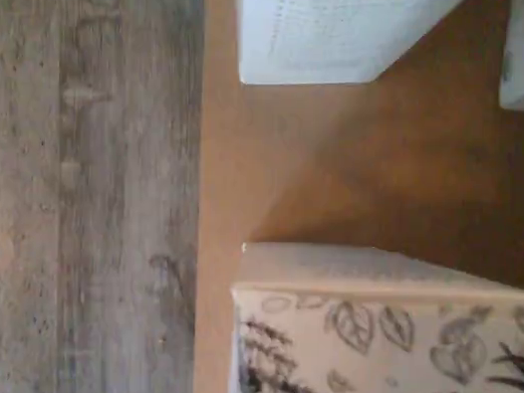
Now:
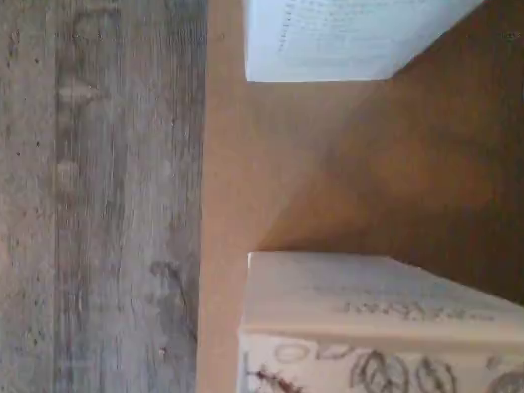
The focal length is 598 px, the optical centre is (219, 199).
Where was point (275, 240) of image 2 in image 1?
[267, 232]
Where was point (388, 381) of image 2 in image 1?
[356, 326]
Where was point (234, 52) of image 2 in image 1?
[229, 56]
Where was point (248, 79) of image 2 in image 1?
[242, 81]
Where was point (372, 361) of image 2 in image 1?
[342, 310]
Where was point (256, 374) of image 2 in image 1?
[246, 323]
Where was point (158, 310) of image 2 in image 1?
[157, 301]
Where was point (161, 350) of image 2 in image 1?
[161, 339]
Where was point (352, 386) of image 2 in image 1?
[326, 331]
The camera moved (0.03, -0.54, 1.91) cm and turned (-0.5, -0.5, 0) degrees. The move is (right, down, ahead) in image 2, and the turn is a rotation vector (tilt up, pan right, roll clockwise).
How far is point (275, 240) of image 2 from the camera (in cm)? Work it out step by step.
Match in image 1: (267, 232)
Lens distortion: small
Corrected for the turn = (267, 232) rotated by (0.5, 0.5, 0) degrees = (272, 227)
Shift in y = 227 - 240 = -13 px
Pixels from centre = 227 - 199 = 28 px
Depth = (focal length * move down - pixels from centre * move ahead) / shift = (598 * (-0.54) - 28 * 1.91) / (-13) = (-322.92 - 53.48) / (-13) = -376.4 / (-13) = 29.0 cm
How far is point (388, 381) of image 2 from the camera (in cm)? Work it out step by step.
Match in image 1: (356, 326)
Lens distortion: small
Corrected for the turn = (356, 326) rotated by (0.5, 0.5, 0) degrees = (361, 321)
Shift in y = 321 - 381 = -60 px
Pixels from centre = 321 - 199 = 122 px
Depth = (focal length * move down - pixels from centre * move ahead) / shift = (598 * (-0.54) - 122 * 1.91) / (-60) = (-322.92 - 233.02) / (-60) = -555.94 / (-60) = 9.3 cm
